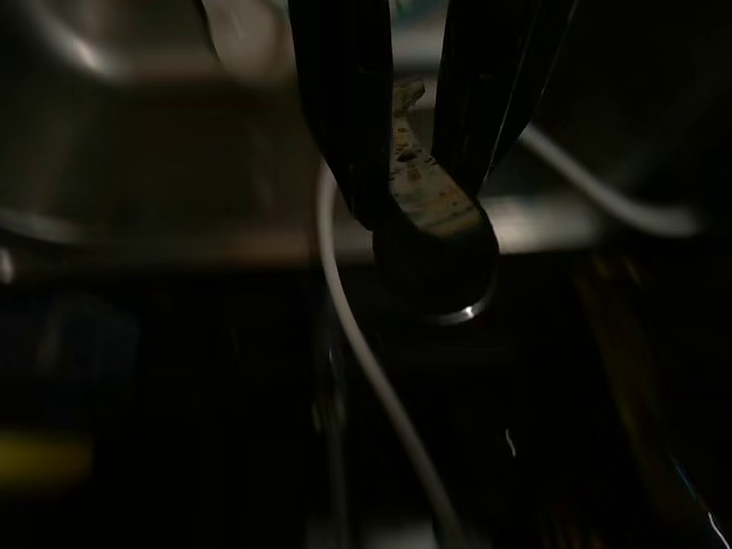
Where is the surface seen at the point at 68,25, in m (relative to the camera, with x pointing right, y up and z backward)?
(-0.254, 0.219, -0.385)

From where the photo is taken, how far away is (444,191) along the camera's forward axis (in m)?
0.08

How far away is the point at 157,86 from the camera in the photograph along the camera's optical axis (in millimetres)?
425

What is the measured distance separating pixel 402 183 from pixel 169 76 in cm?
42.9

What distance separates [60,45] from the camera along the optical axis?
386mm

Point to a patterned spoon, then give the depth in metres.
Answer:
(429, 196), 0.081 metres

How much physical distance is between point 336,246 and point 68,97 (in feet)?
0.86

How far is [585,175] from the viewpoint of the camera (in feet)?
1.18

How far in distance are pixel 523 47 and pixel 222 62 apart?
419 mm

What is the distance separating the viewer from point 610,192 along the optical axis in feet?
1.18

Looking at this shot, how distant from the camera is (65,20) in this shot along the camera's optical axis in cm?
38.1

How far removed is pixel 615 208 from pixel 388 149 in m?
0.34

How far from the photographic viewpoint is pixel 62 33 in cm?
38.5

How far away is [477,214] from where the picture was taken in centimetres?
7.9

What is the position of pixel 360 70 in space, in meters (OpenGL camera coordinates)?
(-0.001, 0.032, -0.069)
